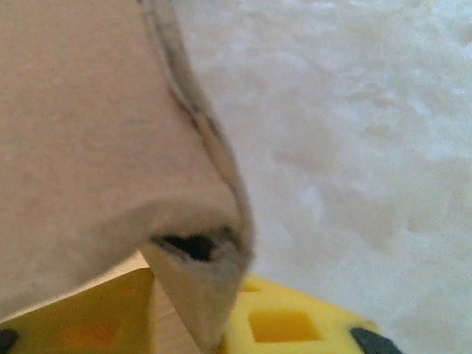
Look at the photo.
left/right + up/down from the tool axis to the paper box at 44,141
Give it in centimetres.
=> Left by 2.0 cm and up by 4.9 cm
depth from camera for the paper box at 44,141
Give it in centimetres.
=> 5.5 cm
